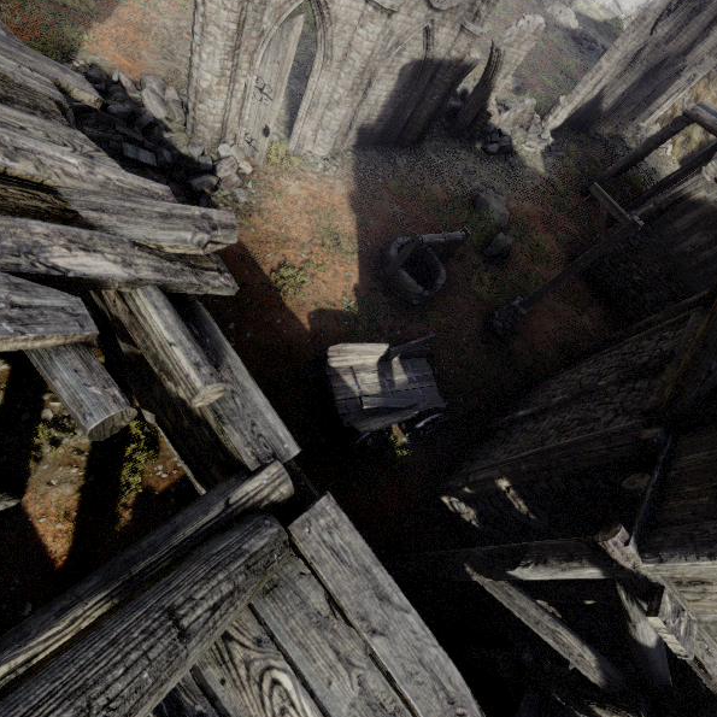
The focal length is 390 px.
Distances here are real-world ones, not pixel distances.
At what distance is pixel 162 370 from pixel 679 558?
16.4 ft

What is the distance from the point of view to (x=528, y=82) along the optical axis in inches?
981

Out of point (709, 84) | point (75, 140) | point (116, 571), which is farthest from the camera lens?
point (709, 84)

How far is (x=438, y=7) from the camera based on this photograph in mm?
10900

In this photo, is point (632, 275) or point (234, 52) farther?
point (632, 275)

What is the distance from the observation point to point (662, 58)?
2118 cm

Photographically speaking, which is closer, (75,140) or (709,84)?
(75,140)

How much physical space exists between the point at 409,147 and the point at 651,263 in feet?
34.0

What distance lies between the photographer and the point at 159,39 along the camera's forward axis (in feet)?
40.4

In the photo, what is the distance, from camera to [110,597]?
2.01m

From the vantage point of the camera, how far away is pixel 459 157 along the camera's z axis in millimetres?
16515

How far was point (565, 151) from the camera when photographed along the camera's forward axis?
20762mm

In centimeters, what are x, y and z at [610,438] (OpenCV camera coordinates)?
(386, 122, 587)

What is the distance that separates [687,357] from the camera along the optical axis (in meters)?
4.98

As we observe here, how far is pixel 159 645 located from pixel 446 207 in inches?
603

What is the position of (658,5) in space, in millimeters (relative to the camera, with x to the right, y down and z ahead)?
(12853, -15099, 16918)

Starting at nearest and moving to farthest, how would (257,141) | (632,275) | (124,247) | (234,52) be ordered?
1. (124,247)
2. (234,52)
3. (257,141)
4. (632,275)

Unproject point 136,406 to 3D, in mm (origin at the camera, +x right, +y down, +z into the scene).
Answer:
(-4375, 959, 7593)

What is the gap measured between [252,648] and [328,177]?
13035mm

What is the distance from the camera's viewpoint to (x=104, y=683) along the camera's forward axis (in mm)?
1376

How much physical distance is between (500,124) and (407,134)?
652 cm

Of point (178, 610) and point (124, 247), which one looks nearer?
point (178, 610)

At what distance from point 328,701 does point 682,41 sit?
105 feet
